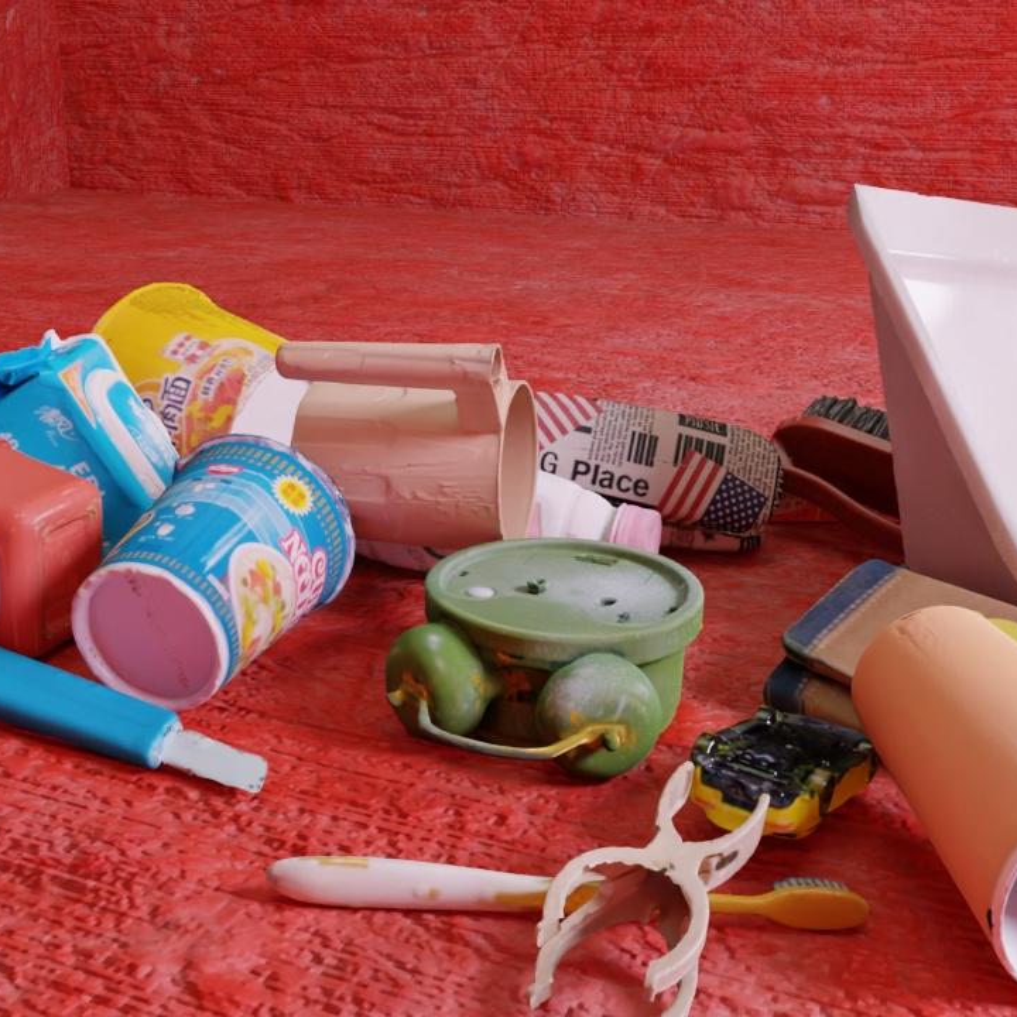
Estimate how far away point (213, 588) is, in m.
0.521
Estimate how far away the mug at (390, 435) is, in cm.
61.2
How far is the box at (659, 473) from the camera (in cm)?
73.3
